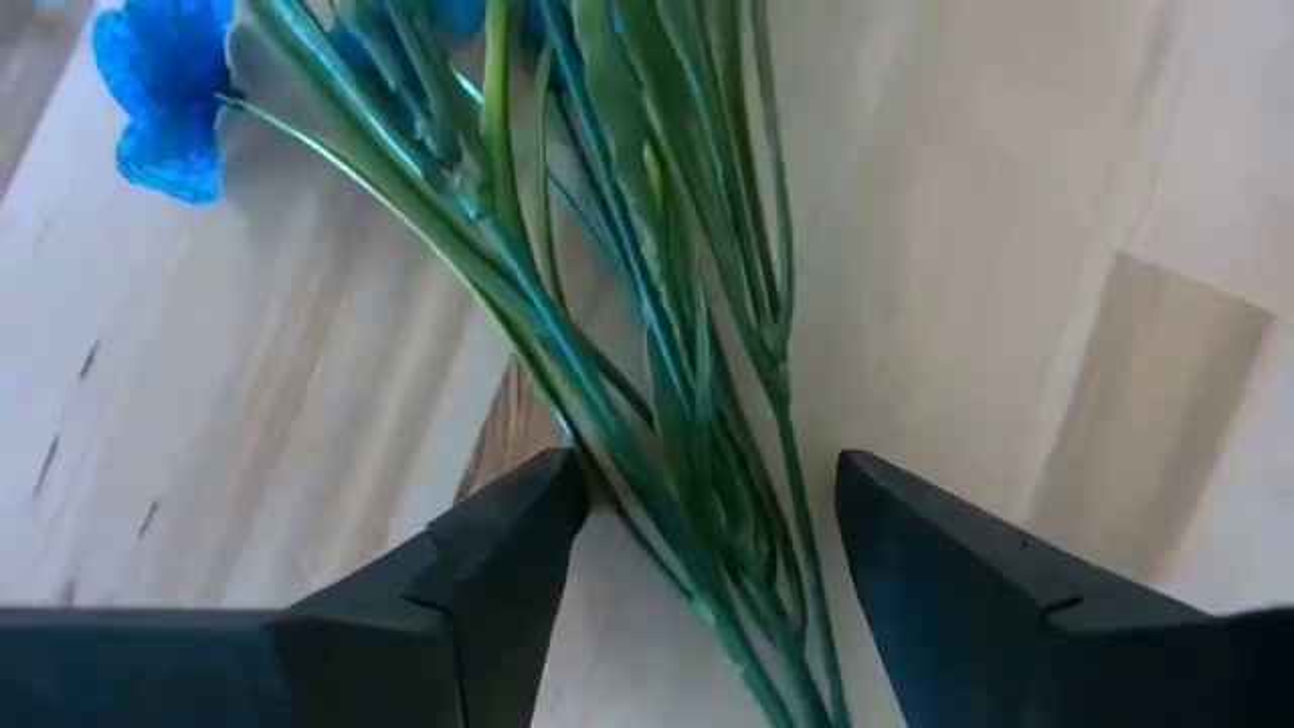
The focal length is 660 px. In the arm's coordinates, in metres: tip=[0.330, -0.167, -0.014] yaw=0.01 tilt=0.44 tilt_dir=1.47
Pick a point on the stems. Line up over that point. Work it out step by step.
Stems: pixel (668, 405)
Where the gripper would land: (711, 485)
Offset right in the picture ≈ -0.008 m
Offset up in the picture ≈ 0.013 m
Picture right, in the arm's axes = (cos(yaw), sin(yaw)) = (cos(0.01), sin(0.01)) = (1.000, 0.010)
Picture up, in the arm's axes = (-sin(yaw), cos(yaw)) = (-0.010, 1.000)
Move = offset right × picture right + offset up × picture up = -0.008 × (1.000, 0.010) + 0.013 × (-0.010, 1.000) = (-0.008, 0.013) m
Goal = tip + move = (0.330, -0.167) + (-0.008, 0.013) = (0.322, -0.154) m
Distance to move = √((-0.008)² + 0.013²) = 0.015 m
Lined up already (within 0.02 m)? 0.015 < 0.02, so yes
